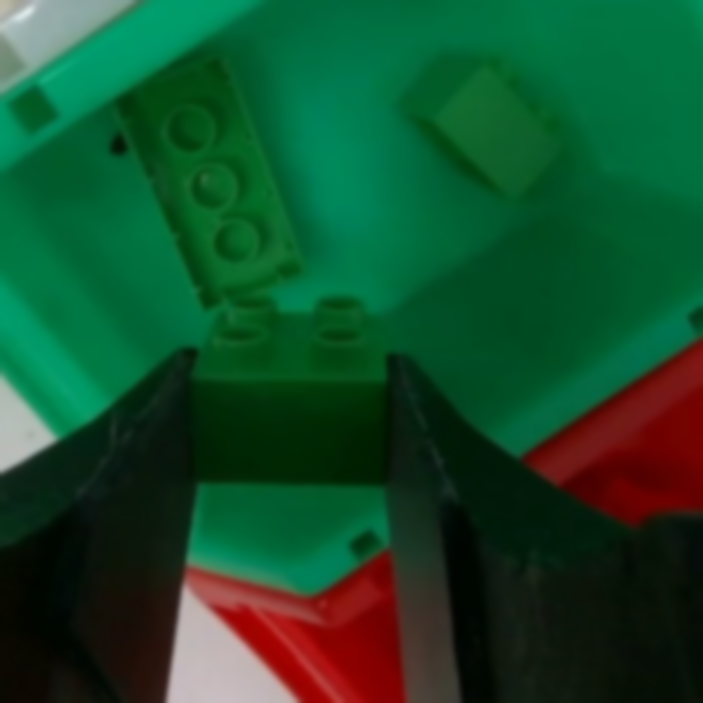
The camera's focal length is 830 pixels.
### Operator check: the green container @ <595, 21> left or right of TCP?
right

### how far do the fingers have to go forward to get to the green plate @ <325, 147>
roughly 9cm

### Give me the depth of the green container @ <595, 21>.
roughly 19cm

